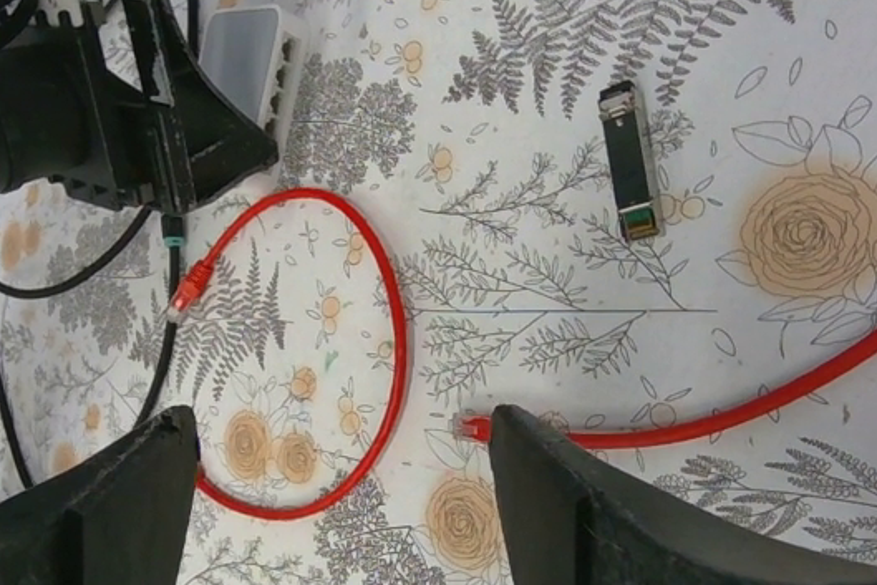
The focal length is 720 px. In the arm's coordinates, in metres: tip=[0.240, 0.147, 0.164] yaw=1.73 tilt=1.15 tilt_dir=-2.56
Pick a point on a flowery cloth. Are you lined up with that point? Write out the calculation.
Flowery cloth: at (824, 48)
Going straight down, the gripper lands at: (637, 413)
Error right in the image ~ 0.067 m
Error up in the image ~ 0.119 m
Image right, in the arm's axes = (cos(yaw), sin(yaw)) = (cos(1.73), sin(1.73)) = (-0.159, 0.987)
Image up, in the arm's axes = (-sin(yaw), cos(yaw)) = (-0.987, -0.159)
Move = error right * image right + error up * image up = 0.067 * (-0.159, 0.987) + 0.119 * (-0.987, -0.159) = (-0.128, 0.047) m
New position = tip + move = (0.240, 0.147) + (-0.128, 0.047) = (0.112, 0.194) m
Distance to move = sqrt((-0.128)**2 + 0.047**2) = 0.136 m
Lined up (within 0.02 m)? 0.136 >= 0.02, so no
